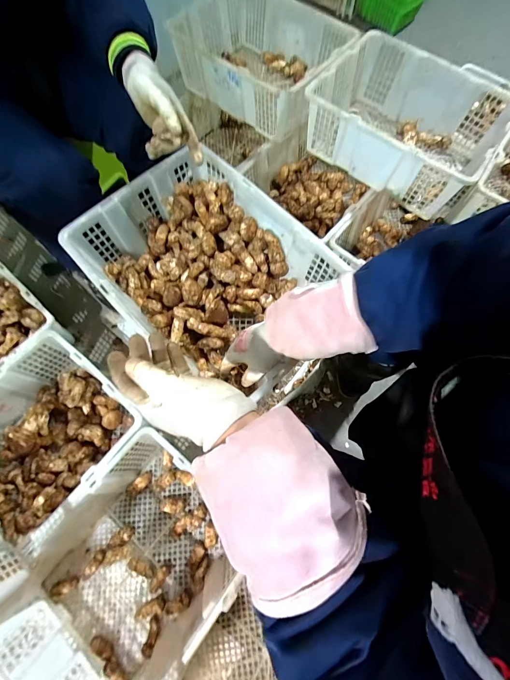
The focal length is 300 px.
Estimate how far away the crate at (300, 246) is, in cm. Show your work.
Edges: (123, 330), (289, 214)
Physical size: about 41.4 cm
Apparent size = sqrt((289 - 123)^2 + (330 - 214)^2) = 203 px
Depth = focal length * physical size / apparent size = 300 * 41.4 / 203 = 61.2 cm
